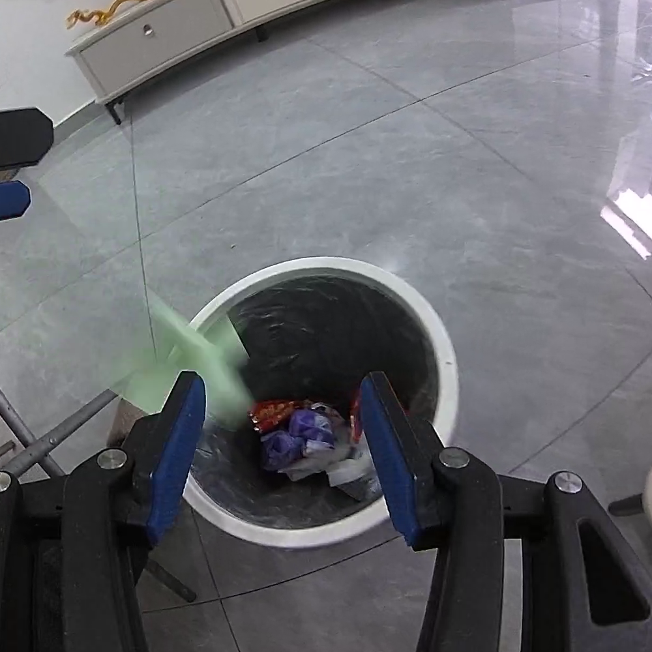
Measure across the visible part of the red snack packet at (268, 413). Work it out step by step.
Real span ≈ 5.9 cm
Edge pixels: (252, 422), (297, 400)
Span in pixels = √((297 − 252)² + (422 − 400)²) = 50 px
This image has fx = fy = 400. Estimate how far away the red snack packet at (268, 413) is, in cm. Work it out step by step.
Depth = focal length × real span / span in pixels = 400 × 5.9 / 50 = 47.2 cm
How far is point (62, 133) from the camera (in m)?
1.709
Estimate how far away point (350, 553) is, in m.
0.436
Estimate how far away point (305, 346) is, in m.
0.453
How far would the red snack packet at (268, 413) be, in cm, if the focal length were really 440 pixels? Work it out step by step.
Depth = focal length × real span / span in pixels = 440 × 5.9 / 50 = 51.9 cm
